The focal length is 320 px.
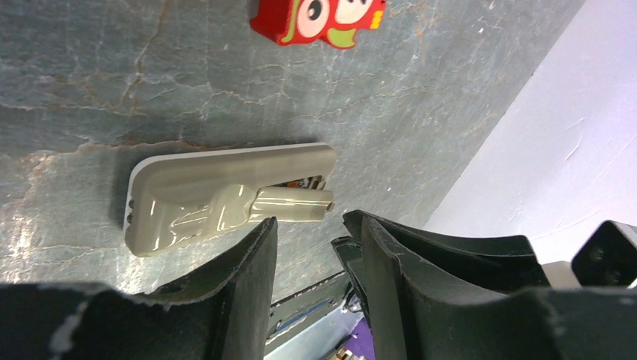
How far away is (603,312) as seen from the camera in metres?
0.032

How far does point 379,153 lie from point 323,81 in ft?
0.488

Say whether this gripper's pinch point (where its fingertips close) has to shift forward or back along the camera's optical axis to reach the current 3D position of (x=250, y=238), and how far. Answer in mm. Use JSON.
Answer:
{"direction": "back", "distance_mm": 37}

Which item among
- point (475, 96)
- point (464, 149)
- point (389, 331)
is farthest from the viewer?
point (464, 149)

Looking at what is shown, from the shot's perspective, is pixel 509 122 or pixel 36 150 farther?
pixel 509 122

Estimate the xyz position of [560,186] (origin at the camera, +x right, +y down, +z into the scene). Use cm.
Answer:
(54.3, 1.4, 73.5)

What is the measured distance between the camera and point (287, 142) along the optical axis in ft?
0.666

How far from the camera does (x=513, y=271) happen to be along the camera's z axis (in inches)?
7.89

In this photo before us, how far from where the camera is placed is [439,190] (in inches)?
27.75

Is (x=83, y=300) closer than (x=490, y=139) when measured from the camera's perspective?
Yes

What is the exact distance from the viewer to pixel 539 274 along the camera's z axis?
198 millimetres

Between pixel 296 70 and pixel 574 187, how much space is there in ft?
2.641

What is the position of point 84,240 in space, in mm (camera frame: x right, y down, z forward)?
(-102, 26, 137)

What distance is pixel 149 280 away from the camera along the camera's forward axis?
18.2 centimetres

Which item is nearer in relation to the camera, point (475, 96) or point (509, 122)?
point (475, 96)

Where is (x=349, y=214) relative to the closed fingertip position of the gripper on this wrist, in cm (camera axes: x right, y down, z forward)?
(1.9, 0.3, 6.2)

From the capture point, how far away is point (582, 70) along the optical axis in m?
0.712

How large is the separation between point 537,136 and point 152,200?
2.799 feet

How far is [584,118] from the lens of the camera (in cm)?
71.1

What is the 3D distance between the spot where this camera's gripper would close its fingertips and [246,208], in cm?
4.4

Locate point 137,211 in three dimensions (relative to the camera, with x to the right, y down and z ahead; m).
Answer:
(-0.075, 0.013, 0.130)

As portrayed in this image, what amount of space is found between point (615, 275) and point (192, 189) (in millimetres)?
229

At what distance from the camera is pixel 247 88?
154 millimetres

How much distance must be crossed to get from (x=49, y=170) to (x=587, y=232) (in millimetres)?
918

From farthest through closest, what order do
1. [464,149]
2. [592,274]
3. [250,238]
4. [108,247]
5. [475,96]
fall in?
[464,149]
[475,96]
[592,274]
[108,247]
[250,238]

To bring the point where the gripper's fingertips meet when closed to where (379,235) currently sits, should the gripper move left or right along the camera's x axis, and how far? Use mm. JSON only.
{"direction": "right", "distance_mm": 22}

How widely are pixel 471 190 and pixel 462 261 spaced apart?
2.238ft
